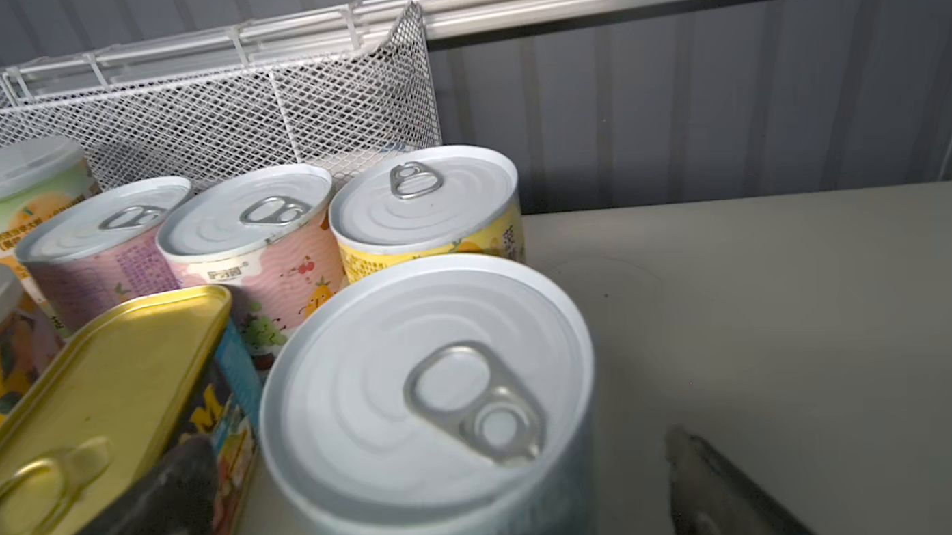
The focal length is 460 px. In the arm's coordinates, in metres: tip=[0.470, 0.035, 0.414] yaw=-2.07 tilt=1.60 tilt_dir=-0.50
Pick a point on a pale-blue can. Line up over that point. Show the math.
Pale-blue can: at (430, 410)
Going straight down, the gripper lands at: (440, 462)
Offset right in the picture ≈ 0.000 m
Offset up in the picture ≈ 0.000 m
Picture right, in the arm's axes = (cos(yaw), sin(yaw)) = (cos(-2.07), sin(-2.07)) = (-0.479, -0.878)
Picture up, in the arm's axes = (-sin(yaw), cos(yaw)) = (0.878, -0.479)
Move = offset right × picture right + offset up × picture up = 0.000 × (-0.479, -0.878) + 0.000 × (0.878, -0.479) = (0.000, 0.000) m
New position = tip + move = (0.470, 0.035) + (0.000, 0.000) = (0.470, 0.035) m
Distance to move = √(0.000² + 0.000²) = 0.000 m
Lined up before moving (within 0.02 m)? 0.000 < 0.02, so yes
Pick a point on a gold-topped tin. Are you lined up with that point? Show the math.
Gold-topped tin: at (98, 403)
Going straight down, the gripper lands at: (440, 462)
Offset right in the picture ≈ -0.102 m
Offset up in the picture ≈ 0.034 m
Picture right, in the arm's axes = (cos(yaw), sin(yaw)) = (cos(-2.07), sin(-2.07)) = (-0.479, -0.878)
Picture up, in the arm's axes = (-sin(yaw), cos(yaw)) = (0.878, -0.479)
Move = offset right × picture right + offset up × picture up = -0.102 × (-0.479, -0.878) + 0.034 × (0.878, -0.479) = (0.079, 0.073) m
New position = tip + move = (0.470, 0.035) + (0.079, 0.073) = (0.549, 0.108) m
Distance to move = √(0.079² + 0.073²) = 0.108 m
Lined up (within 0.02 m)? 0.108 ≥ 0.02, so no
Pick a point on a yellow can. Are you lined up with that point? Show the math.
Yellow can: at (430, 218)
Going straight down, the gripper lands at: (440, 462)
Offset right in the picture ≈ -0.002 m
Offset up in the picture ≈ 0.079 m
Picture right, in the arm's axes = (cos(yaw), sin(yaw)) = (cos(-2.07), sin(-2.07)) = (-0.479, -0.878)
Picture up, in the arm's axes = (-sin(yaw), cos(yaw)) = (0.878, -0.479)
Move = offset right × picture right + offset up × picture up = -0.002 × (-0.479, -0.878) + 0.079 × (0.878, -0.479) = (0.070, -0.036) m
New position = tip + move = (0.470, 0.035) + (0.070, -0.036) = (0.540, -0.001) m
Distance to move = √(0.070² + (-0.036)²) = 0.079 m
Lined up (within 0.02 m)? 0.079 ≥ 0.02, so no
